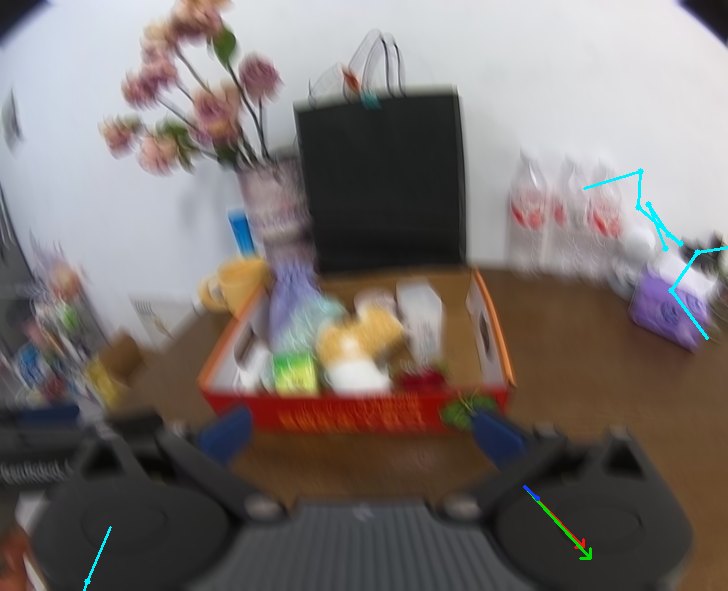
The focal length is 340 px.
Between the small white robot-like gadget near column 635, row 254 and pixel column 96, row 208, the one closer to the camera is the small white robot-like gadget near column 635, row 254.
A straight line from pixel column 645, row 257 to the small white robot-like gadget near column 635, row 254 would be 2.1 centimeters long.
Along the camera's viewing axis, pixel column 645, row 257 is 42.7 centimeters out.
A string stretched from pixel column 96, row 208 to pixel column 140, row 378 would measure 92.7 centimeters.
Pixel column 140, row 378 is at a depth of 48.3 centimeters.
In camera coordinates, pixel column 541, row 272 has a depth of 57.4 centimeters.
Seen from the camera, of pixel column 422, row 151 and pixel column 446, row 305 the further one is pixel column 446, row 305.
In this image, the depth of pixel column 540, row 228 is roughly 50.0 centimeters.
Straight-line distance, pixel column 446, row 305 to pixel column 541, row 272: 23.4 centimeters.
